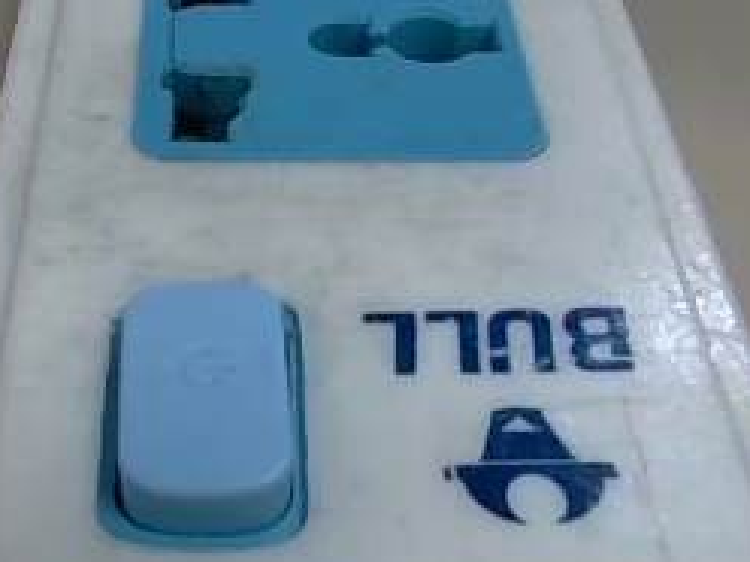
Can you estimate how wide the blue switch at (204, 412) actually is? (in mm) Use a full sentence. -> The real-world width of the blue switch at (204, 412) is close to 11 millimetres.
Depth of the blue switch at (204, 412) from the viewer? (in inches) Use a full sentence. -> The blue switch at (204, 412) lies at roughly 2.8 inches from the camera.
